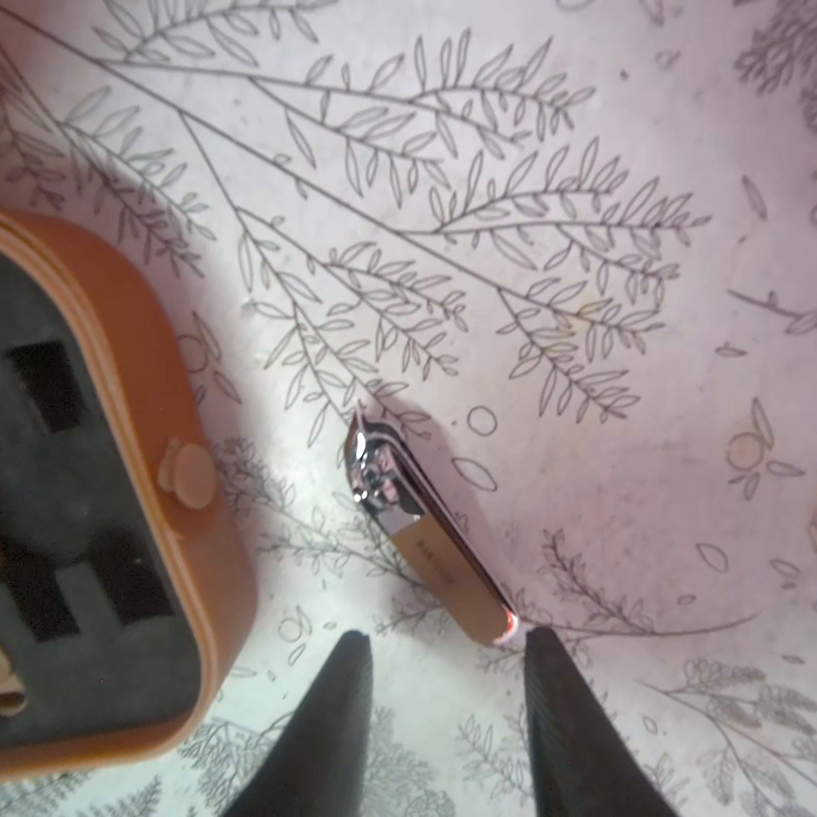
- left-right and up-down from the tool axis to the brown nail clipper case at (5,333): 3.2 inches to the left, 2.4 inches up
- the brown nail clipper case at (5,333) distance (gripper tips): 4.0 inches
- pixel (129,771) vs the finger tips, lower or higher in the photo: lower
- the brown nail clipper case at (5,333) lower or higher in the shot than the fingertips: higher
